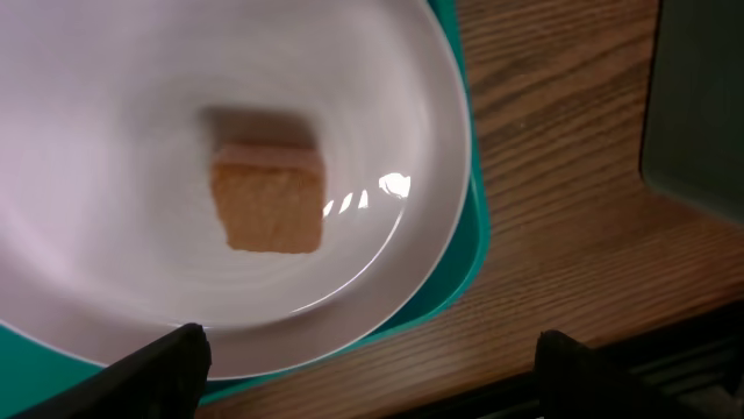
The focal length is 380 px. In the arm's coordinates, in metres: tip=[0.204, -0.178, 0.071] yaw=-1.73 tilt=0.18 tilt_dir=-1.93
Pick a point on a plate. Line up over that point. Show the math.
Plate: pixel (122, 268)
Spot straight below the gripper: (340, 206)
Error right in the image ≈ -0.092 m
Error up in the image ≈ -0.022 m
Image right, in the arm's axes = (cos(yaw), sin(yaw)) = (cos(-1.73), sin(-1.73)) = (-0.159, -0.987)
Image up, in the arm's axes = (-sin(yaw), cos(yaw)) = (0.987, -0.159)
Move = error right × image right + error up × image up = -0.092 × (-0.159, -0.987) + (-0.022) × (0.987, -0.159) = (-0.007, 0.094) m
Target = tip + move = (0.204, -0.178) + (-0.007, 0.094) = (0.197, -0.084) m
Length of the move = √((-0.007)² + 0.094²) = 0.094 m
Lined up to begin with (within 0.02 m)? 0.094 ≥ 0.02, so no
